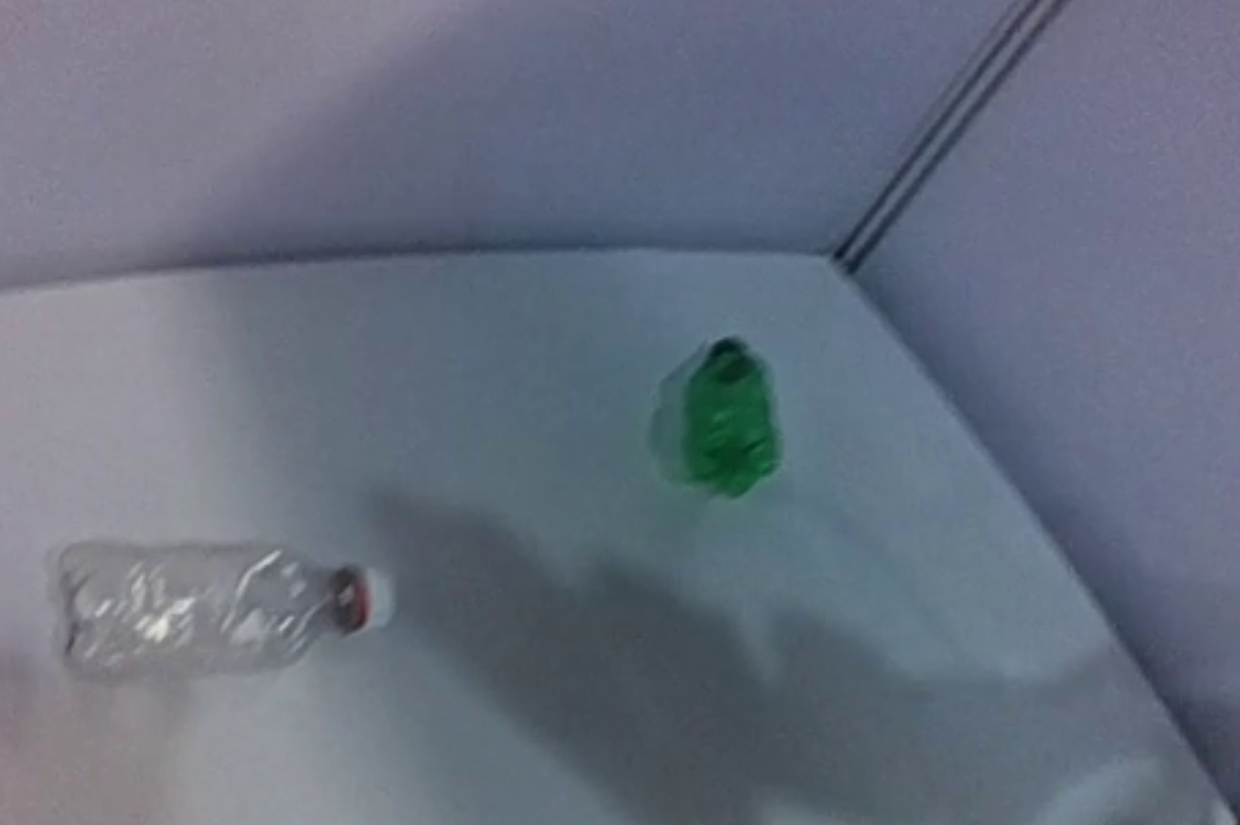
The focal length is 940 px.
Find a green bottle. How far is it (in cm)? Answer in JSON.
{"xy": [714, 434], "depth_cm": 59.9}
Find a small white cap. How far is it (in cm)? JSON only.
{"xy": [379, 590], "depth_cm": 43.7}
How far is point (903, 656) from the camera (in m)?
0.638
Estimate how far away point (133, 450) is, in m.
0.436
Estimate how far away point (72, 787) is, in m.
0.332
